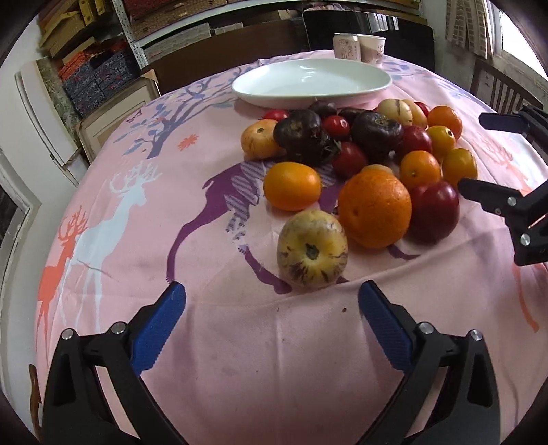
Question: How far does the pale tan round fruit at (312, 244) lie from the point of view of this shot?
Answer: Looks like 9.9 centimeters.

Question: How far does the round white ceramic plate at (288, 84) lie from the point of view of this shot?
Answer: Looks like 31.0 centimeters.

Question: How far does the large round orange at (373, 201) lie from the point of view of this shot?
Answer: Looks like 10.0 centimeters.

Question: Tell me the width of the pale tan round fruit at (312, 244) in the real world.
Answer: Just about 3.6 centimeters.

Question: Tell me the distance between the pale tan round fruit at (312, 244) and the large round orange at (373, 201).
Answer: 4.0 centimeters

